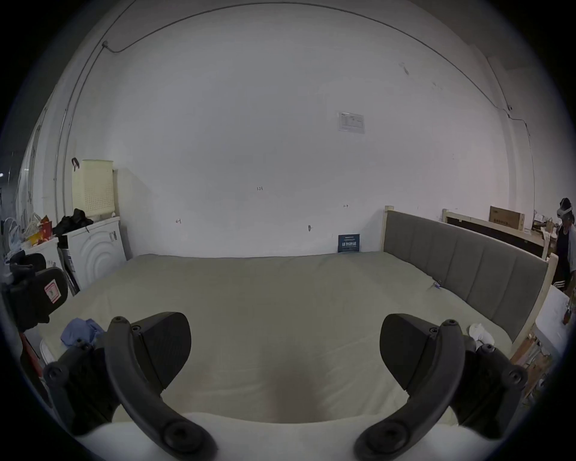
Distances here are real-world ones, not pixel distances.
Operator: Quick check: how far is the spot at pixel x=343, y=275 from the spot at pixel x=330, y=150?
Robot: 32.7 inches
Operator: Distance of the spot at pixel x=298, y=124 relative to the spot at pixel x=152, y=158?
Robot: 45.1 inches
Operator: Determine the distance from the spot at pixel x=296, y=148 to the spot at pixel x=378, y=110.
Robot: 31.2 inches
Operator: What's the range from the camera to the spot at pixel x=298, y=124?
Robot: 40.3 inches
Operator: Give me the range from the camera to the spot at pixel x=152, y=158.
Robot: 38.3 inches
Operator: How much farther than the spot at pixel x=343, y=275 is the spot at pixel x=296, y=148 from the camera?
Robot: 8.8 inches
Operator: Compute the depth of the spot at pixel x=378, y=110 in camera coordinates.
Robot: 40.2 inches
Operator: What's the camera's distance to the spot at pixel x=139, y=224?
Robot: 42.4 inches
